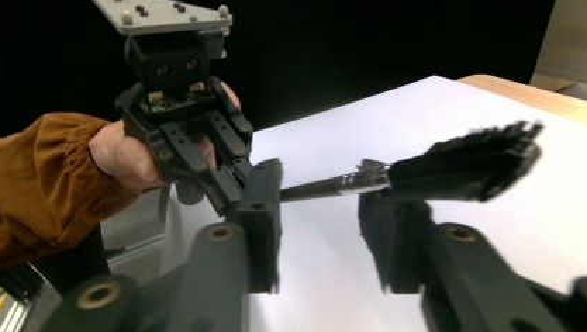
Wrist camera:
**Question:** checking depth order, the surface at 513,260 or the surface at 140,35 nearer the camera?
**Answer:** the surface at 140,35

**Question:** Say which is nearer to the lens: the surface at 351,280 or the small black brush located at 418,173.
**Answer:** the small black brush located at 418,173

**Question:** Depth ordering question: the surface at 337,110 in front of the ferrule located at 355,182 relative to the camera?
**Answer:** no

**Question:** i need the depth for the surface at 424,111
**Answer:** 460 mm

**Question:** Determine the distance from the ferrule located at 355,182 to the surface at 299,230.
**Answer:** 241 mm

